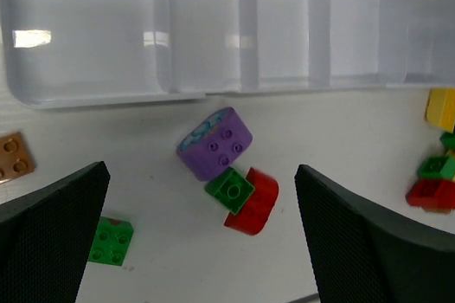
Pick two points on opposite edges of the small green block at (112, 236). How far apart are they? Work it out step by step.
Real size ≈ 3.4 cm
Endpoints: (105, 263), (118, 220)
Size in pixels = sqrt((118 - 105)^2 + (263 - 220)^2) = 45 px
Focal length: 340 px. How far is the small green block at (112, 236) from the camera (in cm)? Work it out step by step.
Depth = focal length * real size / size in pixels = 340 * 3.4 / 45 = 25.7 cm
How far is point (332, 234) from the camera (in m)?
0.10
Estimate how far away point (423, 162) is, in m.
0.45
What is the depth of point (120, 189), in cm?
28.5
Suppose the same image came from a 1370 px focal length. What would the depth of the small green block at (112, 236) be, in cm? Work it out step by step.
Depth = focal length * real size / size in pixels = 1370 * 3.4 / 45 = 103.5 cm
